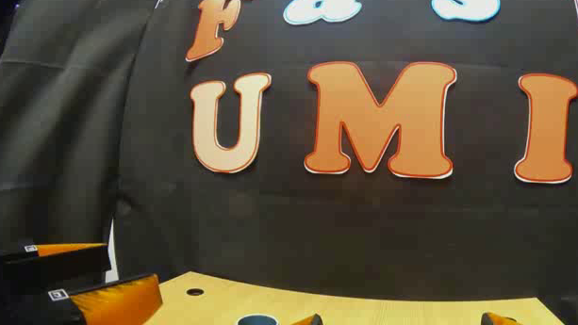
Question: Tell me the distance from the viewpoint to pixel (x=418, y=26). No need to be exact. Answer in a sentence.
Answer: The camera is separated from pixel (x=418, y=26) by 62 cm.

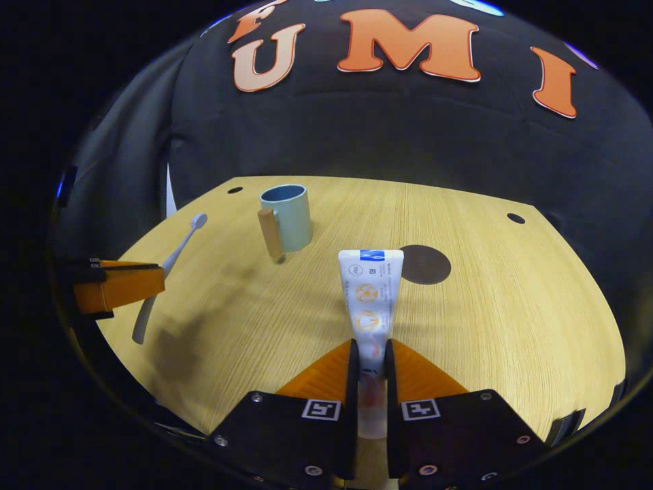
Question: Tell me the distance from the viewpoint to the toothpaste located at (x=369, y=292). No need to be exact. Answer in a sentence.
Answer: The camera is separated from the toothpaste located at (x=369, y=292) by 13 cm.

